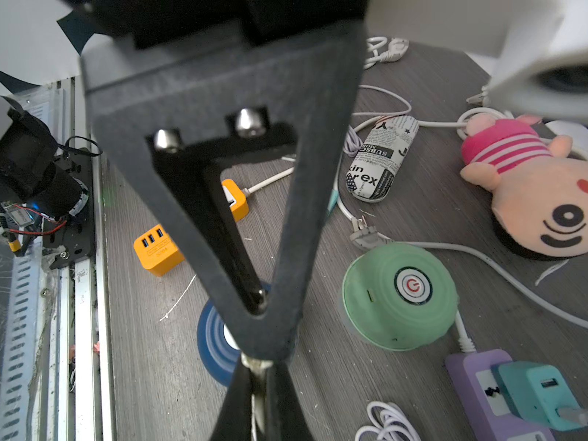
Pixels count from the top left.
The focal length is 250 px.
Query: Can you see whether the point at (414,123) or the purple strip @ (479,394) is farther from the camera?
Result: the point at (414,123)
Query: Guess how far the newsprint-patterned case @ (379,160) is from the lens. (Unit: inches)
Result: 14in
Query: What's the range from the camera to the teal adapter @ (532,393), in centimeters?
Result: 22cm
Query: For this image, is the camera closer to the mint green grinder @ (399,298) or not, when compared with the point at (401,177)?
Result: yes
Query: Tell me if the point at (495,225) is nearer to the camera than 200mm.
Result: no
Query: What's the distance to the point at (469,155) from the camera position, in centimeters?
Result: 36cm
